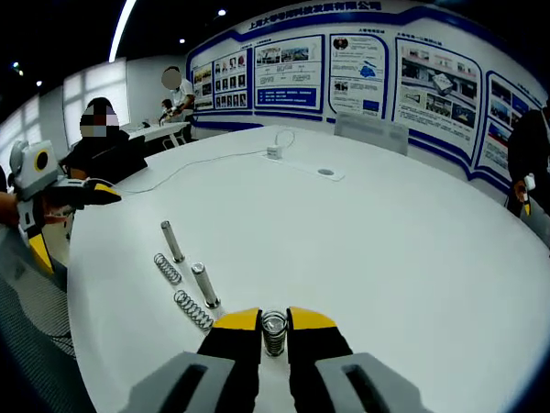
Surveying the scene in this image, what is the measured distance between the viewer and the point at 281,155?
0.601 meters

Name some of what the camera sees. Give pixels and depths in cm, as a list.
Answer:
- loose spring [192, 308]: 15.7 cm
- small steel coil spring [272, 333]: 9.7 cm

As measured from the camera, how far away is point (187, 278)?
7.82 inches

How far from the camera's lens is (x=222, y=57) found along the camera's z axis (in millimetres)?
2677

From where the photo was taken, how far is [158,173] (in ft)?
1.660

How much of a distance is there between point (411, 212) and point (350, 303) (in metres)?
0.271

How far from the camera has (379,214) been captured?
1.050 ft

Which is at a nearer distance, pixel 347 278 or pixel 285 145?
pixel 347 278

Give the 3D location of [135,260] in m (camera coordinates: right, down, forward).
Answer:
(-0.200, 0.073, 0.215)

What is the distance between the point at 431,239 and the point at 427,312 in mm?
159

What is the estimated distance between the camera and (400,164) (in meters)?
0.627

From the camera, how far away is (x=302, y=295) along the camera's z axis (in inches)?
7.27

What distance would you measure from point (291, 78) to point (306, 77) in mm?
223

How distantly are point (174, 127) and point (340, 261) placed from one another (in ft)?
7.467

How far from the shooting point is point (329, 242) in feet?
0.842

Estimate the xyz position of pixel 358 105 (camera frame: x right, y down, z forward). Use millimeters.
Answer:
(916, -1130, 1772)

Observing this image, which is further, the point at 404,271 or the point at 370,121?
the point at 370,121

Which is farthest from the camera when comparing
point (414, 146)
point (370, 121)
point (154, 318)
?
point (414, 146)
